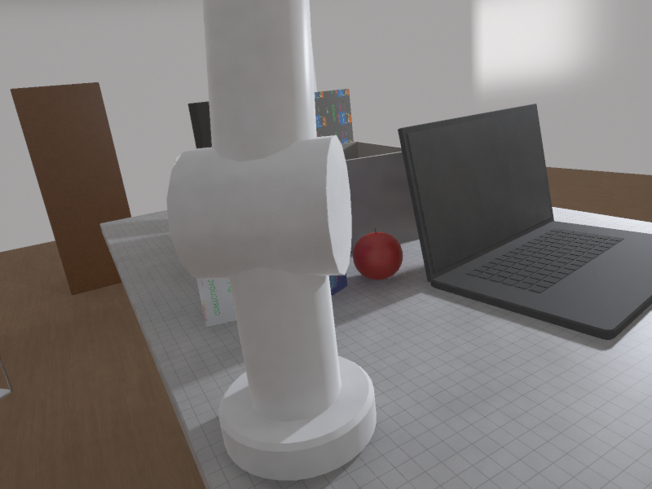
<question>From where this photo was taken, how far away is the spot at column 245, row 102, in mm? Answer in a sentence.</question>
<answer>It's 313 mm away.</answer>
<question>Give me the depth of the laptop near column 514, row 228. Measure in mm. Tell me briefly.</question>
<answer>Looks like 786 mm.</answer>
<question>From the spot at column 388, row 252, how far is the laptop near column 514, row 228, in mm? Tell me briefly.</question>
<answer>Around 258 mm.</answer>
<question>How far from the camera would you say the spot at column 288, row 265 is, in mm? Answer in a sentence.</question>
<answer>I'd say 321 mm.</answer>
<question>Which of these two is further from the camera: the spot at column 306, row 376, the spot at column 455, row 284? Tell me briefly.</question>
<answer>Probably the spot at column 455, row 284.</answer>
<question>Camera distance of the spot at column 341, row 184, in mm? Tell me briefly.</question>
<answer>Estimated at 348 mm.</answer>
